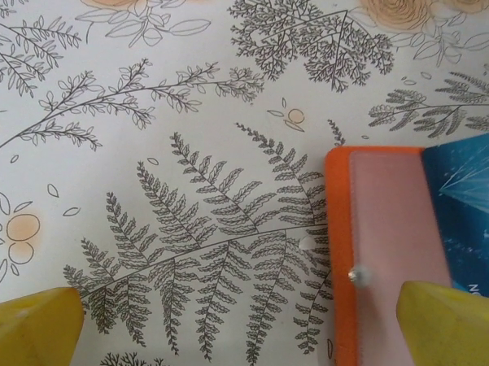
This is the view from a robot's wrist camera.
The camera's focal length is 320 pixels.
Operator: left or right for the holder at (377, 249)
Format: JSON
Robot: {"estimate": "right"}
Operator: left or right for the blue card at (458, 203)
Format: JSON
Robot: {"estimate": "right"}
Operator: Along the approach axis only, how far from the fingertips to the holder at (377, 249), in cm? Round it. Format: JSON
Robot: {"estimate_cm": 3}
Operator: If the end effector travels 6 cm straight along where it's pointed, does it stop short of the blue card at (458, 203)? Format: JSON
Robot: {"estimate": false}
